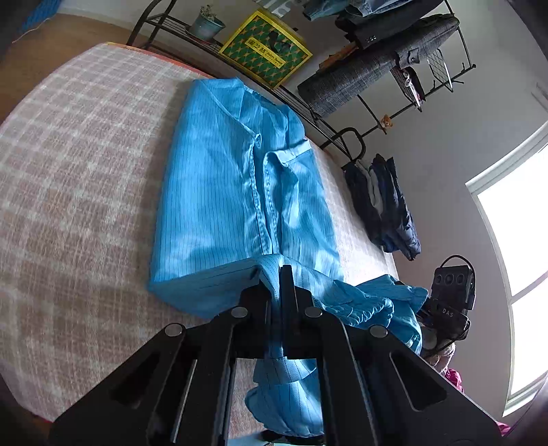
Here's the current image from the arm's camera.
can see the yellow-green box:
True
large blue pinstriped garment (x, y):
x=236, y=191
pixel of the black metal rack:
x=339, y=142
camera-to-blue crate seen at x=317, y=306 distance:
Not in the image
